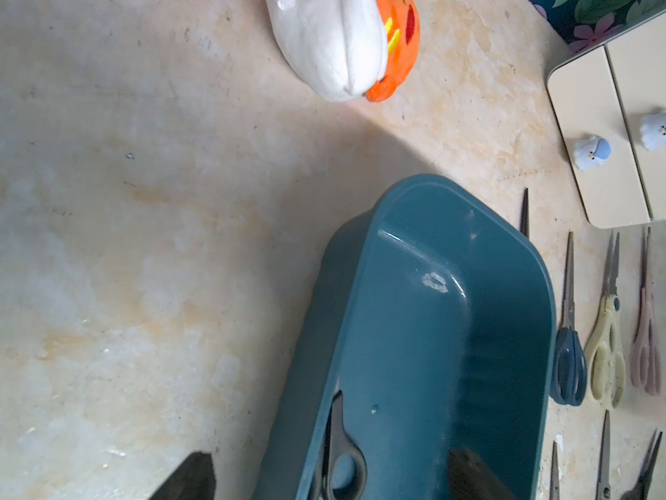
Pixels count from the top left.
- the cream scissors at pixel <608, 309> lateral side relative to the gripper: Right
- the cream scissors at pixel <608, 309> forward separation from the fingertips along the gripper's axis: 0.275 m
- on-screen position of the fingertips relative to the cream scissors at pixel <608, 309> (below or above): Below
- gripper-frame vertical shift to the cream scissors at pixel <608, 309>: 0.132 m down
